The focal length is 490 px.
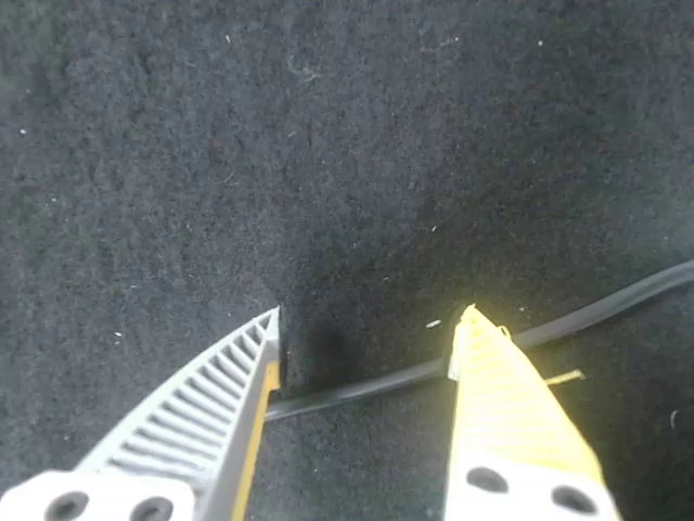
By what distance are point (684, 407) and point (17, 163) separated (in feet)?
0.617

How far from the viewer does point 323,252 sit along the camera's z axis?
132 millimetres

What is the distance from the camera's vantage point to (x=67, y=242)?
13.3 cm

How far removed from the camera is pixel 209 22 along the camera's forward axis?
0.132 metres

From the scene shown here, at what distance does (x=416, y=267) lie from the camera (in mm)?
131

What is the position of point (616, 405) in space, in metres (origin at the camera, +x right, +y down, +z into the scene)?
(0.073, 0.040, 0.129)

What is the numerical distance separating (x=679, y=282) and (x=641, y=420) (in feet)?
0.122

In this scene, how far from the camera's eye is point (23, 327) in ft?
0.438

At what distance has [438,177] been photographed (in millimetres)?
130

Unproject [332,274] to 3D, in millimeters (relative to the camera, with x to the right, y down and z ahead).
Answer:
(-1, 6, 131)

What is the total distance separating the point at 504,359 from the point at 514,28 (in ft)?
0.282

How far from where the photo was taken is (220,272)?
0.132m

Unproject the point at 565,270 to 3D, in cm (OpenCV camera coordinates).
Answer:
(6.0, 0.5, 13.0)

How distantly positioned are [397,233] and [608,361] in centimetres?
6.4

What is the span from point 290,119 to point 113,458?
0.090m

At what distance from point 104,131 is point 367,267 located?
79 millimetres

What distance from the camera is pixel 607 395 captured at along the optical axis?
12.9 centimetres

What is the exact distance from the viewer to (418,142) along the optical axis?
13.1cm
